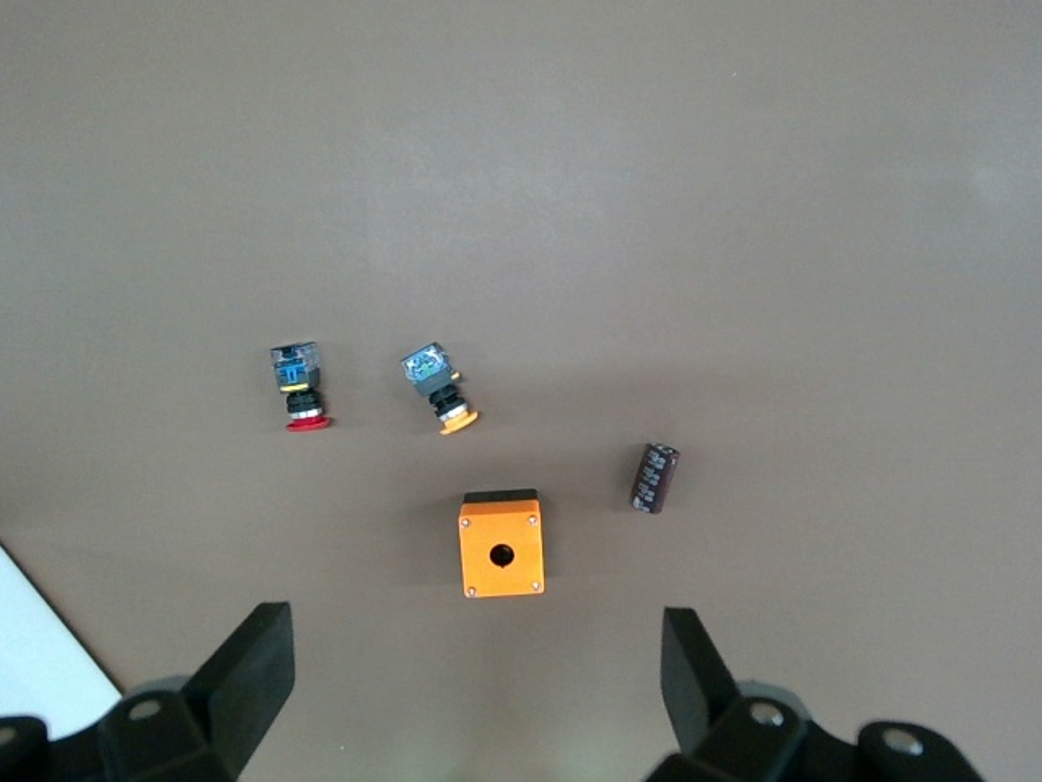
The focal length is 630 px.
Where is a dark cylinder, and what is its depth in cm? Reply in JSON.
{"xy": [655, 478], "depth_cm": 59.0}
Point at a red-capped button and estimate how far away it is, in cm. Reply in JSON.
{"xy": [298, 388], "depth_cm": 55.6}
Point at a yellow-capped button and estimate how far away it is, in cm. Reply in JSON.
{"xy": [438, 385], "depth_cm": 56.8}
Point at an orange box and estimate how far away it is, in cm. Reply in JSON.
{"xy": [502, 546], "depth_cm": 57.2}
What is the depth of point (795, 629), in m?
0.651
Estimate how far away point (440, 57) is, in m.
0.537
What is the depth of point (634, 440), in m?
0.607
